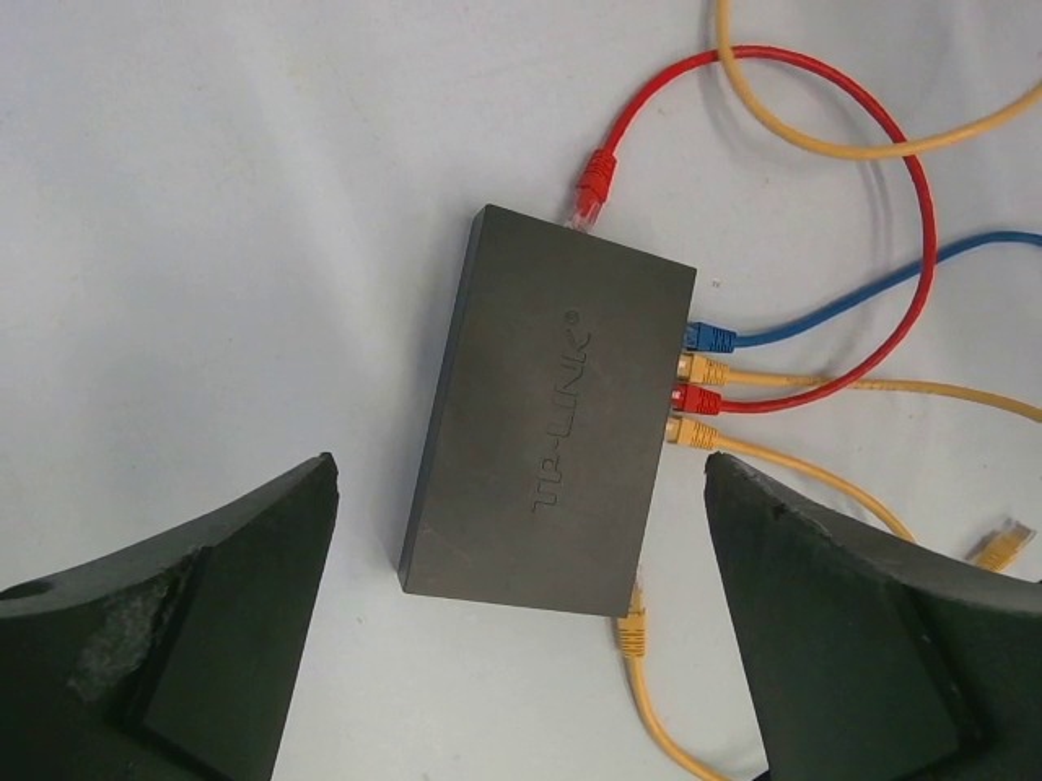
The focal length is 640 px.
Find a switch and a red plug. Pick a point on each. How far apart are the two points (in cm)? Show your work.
Switch: at (554, 431), depth ≈ 26.2 cm
Red plug: at (596, 171), depth ≈ 28.0 cm
Difference across the image ≈ 11.5 cm
Depth difference = 28.0 − 26.2 = 1.8 cm
Distance = √(difference across the image² + depth difference²) = √(11.5² + 1.8²) = 11.6 cm
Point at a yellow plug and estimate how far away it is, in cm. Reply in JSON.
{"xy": [632, 627], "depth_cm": 29.2}
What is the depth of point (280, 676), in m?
0.12
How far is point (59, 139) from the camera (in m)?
0.23
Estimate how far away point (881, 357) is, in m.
0.32
